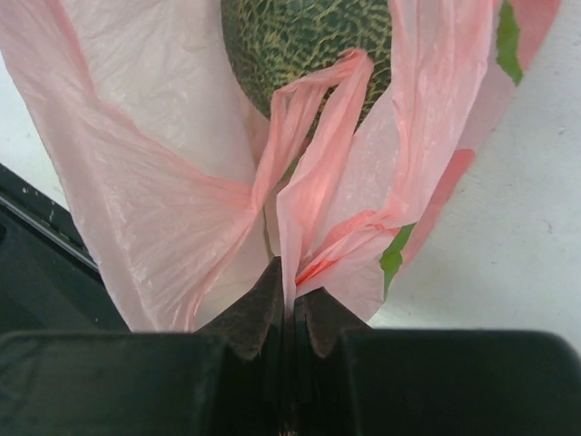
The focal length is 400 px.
* **camera depth of the point at 322,308:** 9.2 centimeters.
* **the point at 453,205 observed depth:** 24.8 centimeters.
* **sensor-to-point at 338,322 distance:** 8.3 centimeters.
* **viewer distance to the point at 522,254:** 23.7 centimeters.
* **the point at 534,282 distance from lens:** 23.5 centimeters.
* **range the point at 534,282 to the point at 57,250:** 37.2 centimeters.
* **camera-to-point at 57,250 distance:** 34.9 centimeters.
